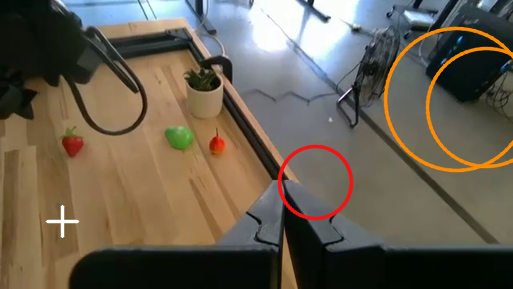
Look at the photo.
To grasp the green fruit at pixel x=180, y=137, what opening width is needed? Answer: I'd put it at 5.4 centimeters.
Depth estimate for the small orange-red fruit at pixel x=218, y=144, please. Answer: Somewhere near 49.7 centimeters.
